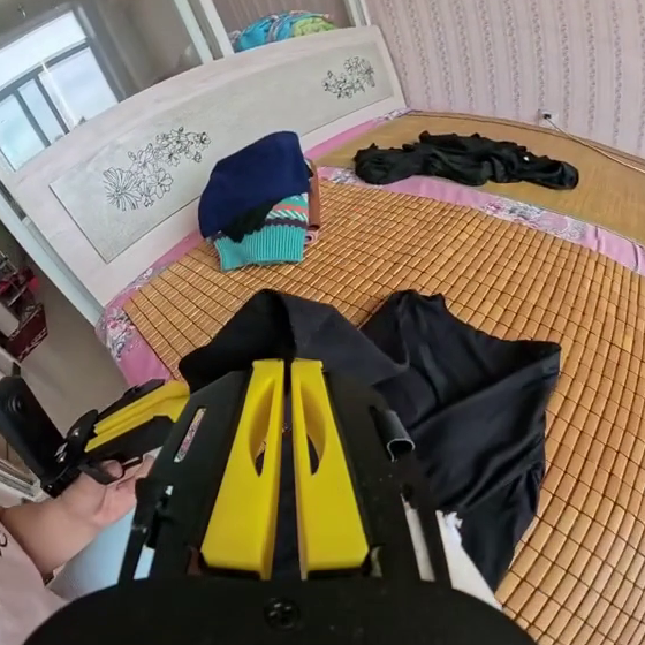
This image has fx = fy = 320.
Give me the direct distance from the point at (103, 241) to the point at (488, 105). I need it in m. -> 1.846 metres
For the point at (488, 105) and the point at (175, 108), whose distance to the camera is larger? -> The point at (488, 105)
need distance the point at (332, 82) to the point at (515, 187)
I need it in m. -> 0.957 metres
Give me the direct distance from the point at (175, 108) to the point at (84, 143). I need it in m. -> 0.326 metres
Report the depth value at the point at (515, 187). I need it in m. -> 0.866 metres
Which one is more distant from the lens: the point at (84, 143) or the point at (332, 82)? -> The point at (332, 82)
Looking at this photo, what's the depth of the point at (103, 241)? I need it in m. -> 0.891 metres
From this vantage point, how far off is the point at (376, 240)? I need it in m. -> 0.799 metres
